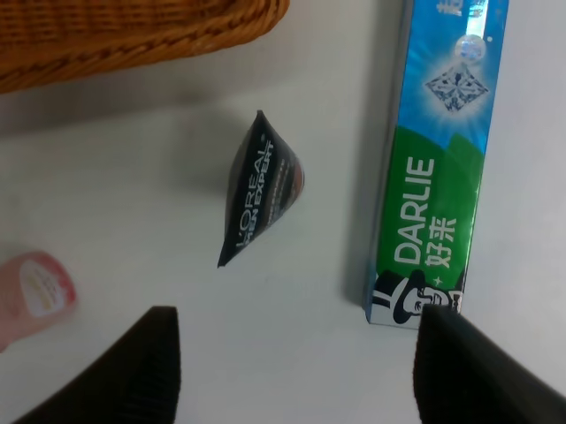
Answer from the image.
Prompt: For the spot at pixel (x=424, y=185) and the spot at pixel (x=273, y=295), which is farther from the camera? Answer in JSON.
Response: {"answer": "spot at pixel (x=273, y=295)"}

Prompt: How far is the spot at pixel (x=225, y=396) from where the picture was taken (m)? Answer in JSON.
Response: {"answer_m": 0.399}

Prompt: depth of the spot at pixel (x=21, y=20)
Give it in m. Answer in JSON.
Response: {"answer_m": 0.370}

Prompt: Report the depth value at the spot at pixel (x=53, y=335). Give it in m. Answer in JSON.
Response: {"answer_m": 0.405}

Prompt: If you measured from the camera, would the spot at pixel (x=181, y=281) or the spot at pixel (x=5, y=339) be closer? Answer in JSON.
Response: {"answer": "spot at pixel (x=5, y=339)"}

